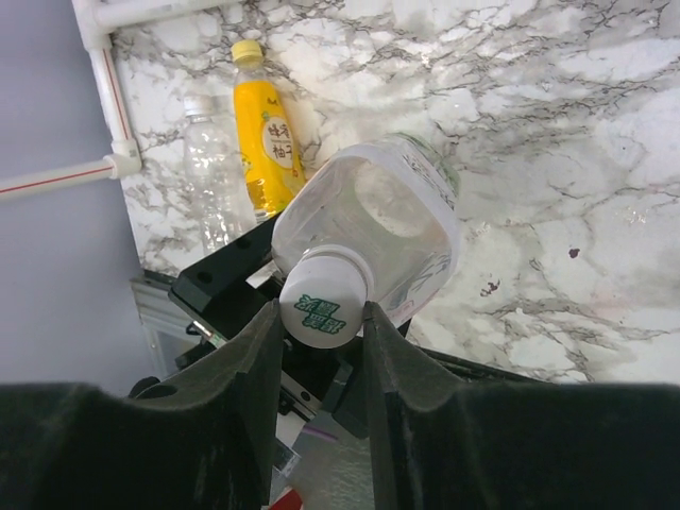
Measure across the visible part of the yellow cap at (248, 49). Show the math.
Real span ≈ 3.1 cm
Endpoints: (231, 51), (261, 48)
Span in pixels = √((261 - 231)² + (51 - 48)²) = 30 px
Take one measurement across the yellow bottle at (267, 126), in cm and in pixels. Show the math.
Real span ≈ 5.4 cm
Endpoints: (238, 134), (287, 122)
Span in pixels = √((287 - 238)² + (134 - 122)²) = 50 px
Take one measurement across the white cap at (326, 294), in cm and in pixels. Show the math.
Real span ≈ 3.9 cm
Endpoints: (308, 344), (344, 247)
Span in pixels = √((344 - 308)² + (344 - 247)²) = 103 px
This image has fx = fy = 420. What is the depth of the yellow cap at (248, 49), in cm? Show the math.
Depth = focal length · real span / span in pixels = 420 · 3.1 / 30 = 43.4 cm
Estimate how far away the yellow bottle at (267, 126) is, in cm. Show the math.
Depth = focal length · real span / span in pixels = 420 · 5.4 / 50 = 45.4 cm
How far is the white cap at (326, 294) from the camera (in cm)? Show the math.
Depth = focal length · real span / span in pixels = 420 · 3.9 / 103 = 15.9 cm
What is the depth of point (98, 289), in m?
0.70
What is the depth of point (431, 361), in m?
0.09
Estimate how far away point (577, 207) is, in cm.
34.5
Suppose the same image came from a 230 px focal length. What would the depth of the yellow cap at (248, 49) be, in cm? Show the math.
Depth = focal length · real span / span in pixels = 230 · 3.1 / 30 = 23.8 cm
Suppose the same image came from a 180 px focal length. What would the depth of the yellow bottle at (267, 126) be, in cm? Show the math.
Depth = focal length · real span / span in pixels = 180 · 5.4 / 50 = 19.4 cm
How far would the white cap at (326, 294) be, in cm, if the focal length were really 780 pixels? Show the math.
Depth = focal length · real span / span in pixels = 780 · 3.9 / 103 = 29.5 cm
